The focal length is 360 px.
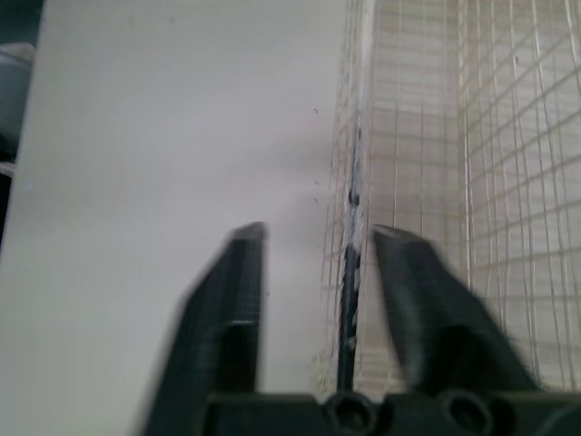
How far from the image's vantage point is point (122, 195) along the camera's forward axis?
18.6 cm

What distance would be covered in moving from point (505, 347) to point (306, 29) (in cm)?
20.0

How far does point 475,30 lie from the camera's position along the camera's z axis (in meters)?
0.21

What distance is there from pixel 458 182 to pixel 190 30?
0.18m

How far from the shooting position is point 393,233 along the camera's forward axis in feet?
0.28

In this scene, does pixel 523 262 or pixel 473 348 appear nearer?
pixel 473 348

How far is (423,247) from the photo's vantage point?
0.08 metres

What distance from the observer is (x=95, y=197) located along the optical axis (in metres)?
0.19

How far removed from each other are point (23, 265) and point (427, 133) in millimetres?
224

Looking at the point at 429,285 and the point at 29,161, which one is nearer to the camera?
the point at 429,285

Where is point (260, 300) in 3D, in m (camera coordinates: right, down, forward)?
(-0.006, 0.017, 0.072)

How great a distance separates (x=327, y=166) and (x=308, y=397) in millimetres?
148

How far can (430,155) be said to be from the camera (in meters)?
0.19

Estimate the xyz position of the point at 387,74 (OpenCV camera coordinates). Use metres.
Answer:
(0.056, -0.081, 0.203)

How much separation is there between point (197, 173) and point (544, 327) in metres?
0.19

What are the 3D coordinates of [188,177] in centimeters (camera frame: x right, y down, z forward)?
(-5.4, -2.0, 18.8)

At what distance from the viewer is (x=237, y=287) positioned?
70 millimetres

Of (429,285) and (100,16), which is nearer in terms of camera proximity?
(429,285)

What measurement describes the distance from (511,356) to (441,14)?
21.7 cm

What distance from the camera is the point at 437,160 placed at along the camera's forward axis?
191 mm

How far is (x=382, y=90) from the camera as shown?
0.20m
